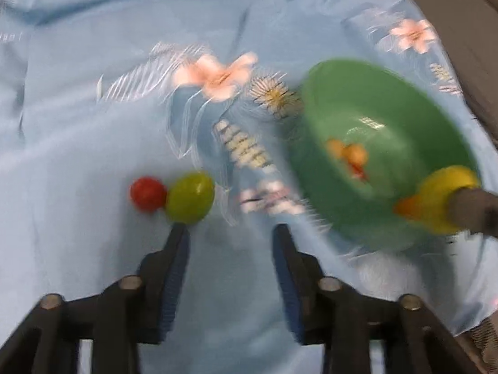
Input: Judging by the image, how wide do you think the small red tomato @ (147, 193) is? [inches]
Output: 1.1in.
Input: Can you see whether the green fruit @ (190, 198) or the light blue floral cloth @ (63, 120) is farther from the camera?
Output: The light blue floral cloth.
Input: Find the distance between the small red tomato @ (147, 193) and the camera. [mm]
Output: 196mm.
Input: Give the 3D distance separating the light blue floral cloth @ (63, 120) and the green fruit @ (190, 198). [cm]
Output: 15.2cm.
